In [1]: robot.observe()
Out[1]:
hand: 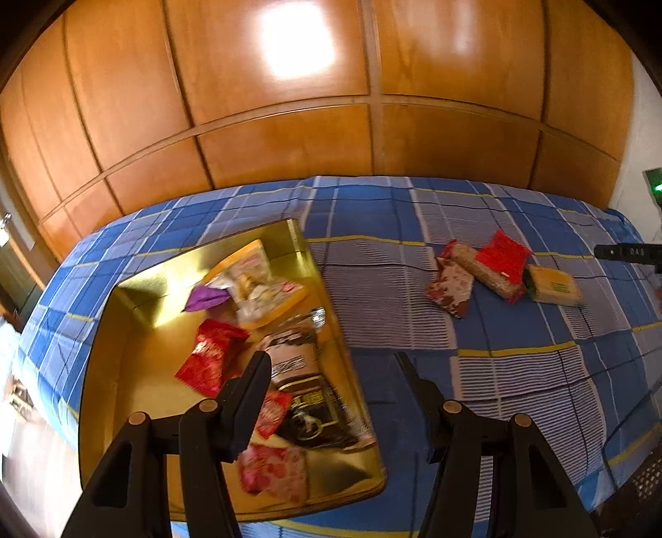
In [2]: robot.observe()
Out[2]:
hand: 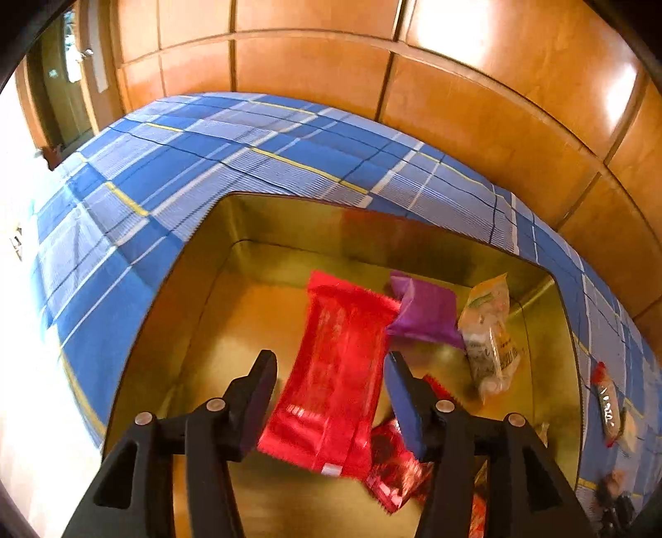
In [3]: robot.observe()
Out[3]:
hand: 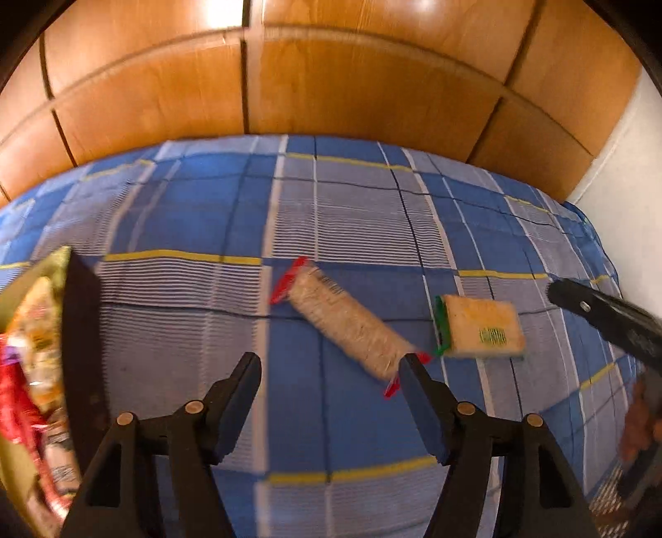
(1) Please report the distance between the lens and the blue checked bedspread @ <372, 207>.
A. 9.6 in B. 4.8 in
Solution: A
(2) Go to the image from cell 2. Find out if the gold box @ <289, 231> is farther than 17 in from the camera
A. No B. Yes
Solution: A
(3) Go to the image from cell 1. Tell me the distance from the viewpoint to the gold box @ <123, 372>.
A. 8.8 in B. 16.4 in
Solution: A
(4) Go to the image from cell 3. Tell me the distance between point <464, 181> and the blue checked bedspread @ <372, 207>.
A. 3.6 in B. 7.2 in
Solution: B
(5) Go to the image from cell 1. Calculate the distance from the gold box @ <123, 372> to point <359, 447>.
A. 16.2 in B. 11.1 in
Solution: B
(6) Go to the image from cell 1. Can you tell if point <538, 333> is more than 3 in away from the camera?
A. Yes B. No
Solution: A
